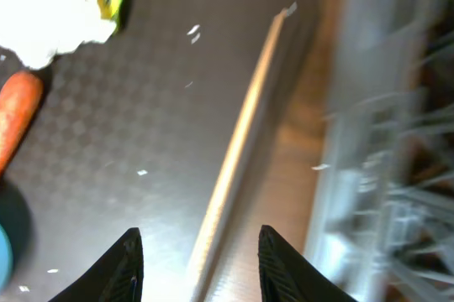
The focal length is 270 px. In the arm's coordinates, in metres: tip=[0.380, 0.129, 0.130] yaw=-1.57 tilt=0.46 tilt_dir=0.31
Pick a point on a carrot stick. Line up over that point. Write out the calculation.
Carrot stick: at (19, 96)
Where the gripper would land: (227, 193)
Offset right in the image: about -0.180 m
Offset up in the image: about 0.082 m
Image right, in the arm's axes = (cos(yaw), sin(yaw)) = (cos(-1.57), sin(-1.57)) = (0.001, -1.000)
Image up, in the arm's axes = (-sin(yaw), cos(yaw)) = (1.000, 0.001)
Move = offset right * image right + offset up * image up = -0.180 * (0.001, -1.000) + 0.082 * (1.000, 0.001) = (0.082, 0.180) m
New position = tip + move = (0.380, 0.129) + (0.082, 0.180) = (0.462, 0.309) m
Length of the move = sqrt(0.082^2 + 0.180^2) = 0.198 m
Lined up already (within 0.02 m)? 0.198 >= 0.02, so no
